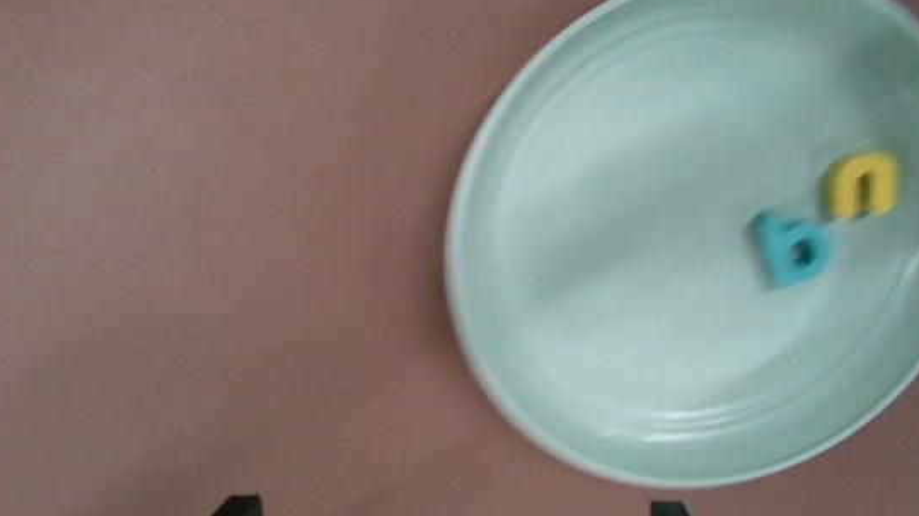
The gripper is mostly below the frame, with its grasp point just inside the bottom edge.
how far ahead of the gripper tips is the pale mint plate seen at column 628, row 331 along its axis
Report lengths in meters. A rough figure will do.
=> The pale mint plate seen at column 628, row 331 is 0.11 m ahead.
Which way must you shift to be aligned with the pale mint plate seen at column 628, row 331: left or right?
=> I'd say right.
